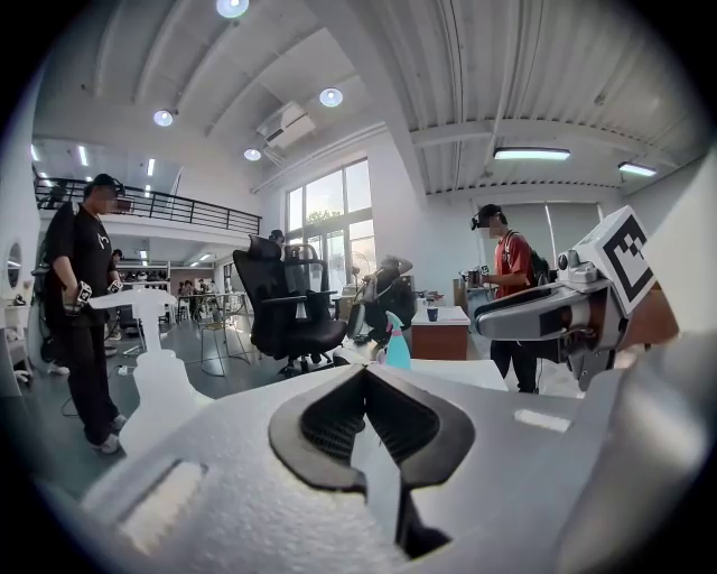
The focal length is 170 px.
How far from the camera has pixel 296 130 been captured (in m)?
3.574

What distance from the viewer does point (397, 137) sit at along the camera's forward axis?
1.490 m

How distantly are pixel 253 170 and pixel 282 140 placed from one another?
76.21 inches

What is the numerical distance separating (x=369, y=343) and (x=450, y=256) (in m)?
2.520

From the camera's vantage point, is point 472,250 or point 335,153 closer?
point 472,250

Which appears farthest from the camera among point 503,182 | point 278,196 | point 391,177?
point 278,196

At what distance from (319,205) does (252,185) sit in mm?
2885

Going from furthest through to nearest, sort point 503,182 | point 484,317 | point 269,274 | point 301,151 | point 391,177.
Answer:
1. point 301,151
2. point 391,177
3. point 503,182
4. point 269,274
5. point 484,317

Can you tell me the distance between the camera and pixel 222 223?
169.12 inches

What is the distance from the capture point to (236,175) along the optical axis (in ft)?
14.490

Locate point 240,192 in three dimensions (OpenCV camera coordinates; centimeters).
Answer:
(-412.2, -312.4, 467.8)

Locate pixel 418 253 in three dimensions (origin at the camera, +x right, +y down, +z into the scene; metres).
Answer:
(1.256, -0.636, 3.535)

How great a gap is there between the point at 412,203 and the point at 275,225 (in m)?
4.452

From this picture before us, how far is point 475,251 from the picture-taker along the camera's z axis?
3070mm

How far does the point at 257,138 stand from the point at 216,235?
3324mm

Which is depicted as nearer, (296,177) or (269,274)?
(269,274)

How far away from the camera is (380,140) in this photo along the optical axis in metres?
3.713

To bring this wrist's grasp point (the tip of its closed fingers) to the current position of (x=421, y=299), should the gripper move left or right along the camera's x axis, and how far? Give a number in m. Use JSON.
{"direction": "right", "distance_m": 0.483}

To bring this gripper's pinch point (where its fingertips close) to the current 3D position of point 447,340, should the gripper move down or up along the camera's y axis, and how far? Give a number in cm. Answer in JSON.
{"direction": "down", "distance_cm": 34.1}

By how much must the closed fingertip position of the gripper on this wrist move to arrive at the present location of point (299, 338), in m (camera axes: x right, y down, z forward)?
(-0.356, 0.261, 0.802)

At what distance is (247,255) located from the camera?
37.69 inches

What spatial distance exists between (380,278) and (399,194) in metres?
2.661

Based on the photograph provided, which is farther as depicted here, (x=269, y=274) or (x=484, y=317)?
(x=269, y=274)

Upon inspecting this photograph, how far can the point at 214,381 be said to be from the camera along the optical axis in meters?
1.080

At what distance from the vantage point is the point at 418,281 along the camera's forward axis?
11.657 feet

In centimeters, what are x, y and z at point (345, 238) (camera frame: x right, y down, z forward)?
(-41.1, -124.1, 456.1)

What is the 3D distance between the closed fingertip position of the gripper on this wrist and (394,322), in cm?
42.5
